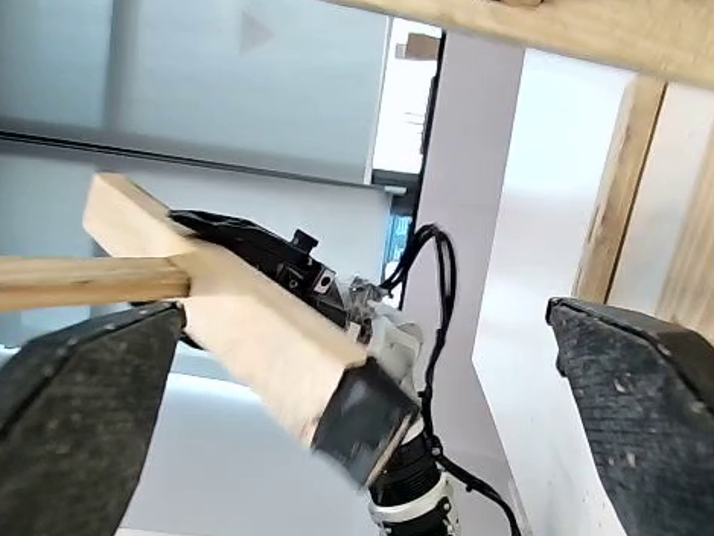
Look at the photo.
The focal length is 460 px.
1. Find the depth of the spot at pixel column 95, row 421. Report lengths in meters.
About 0.068 m.
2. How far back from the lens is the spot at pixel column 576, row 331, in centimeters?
About 8.9 cm.
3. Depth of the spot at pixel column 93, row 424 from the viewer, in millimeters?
About 67 mm.
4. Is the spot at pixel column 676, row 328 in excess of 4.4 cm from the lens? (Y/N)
Y.
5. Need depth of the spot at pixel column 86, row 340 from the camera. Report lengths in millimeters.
About 68 mm.
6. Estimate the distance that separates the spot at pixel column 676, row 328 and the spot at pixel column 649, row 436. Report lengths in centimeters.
About 1.7 cm.
